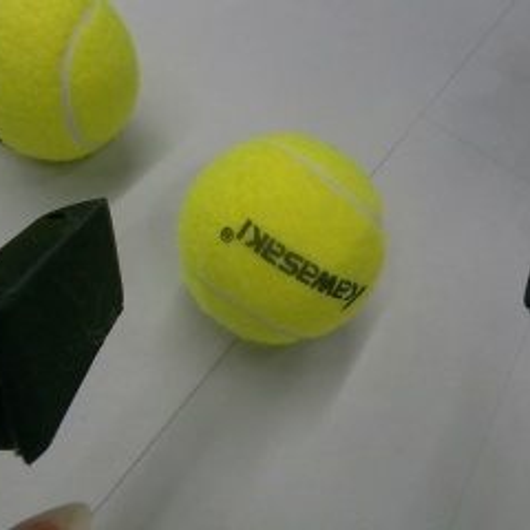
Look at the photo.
(1) Does a 0.1 metres opening suffice to grasp the tennis ball at x=279, y=230 across its width? Yes or no?
Solution: yes
